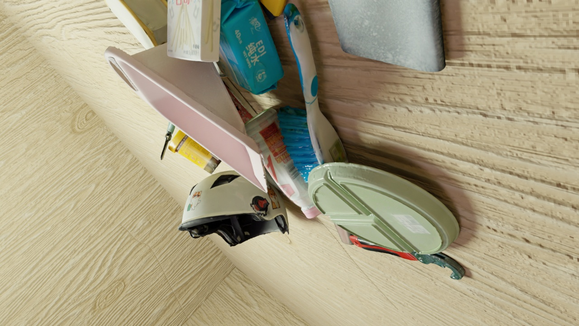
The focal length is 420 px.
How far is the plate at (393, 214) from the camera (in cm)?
61.1
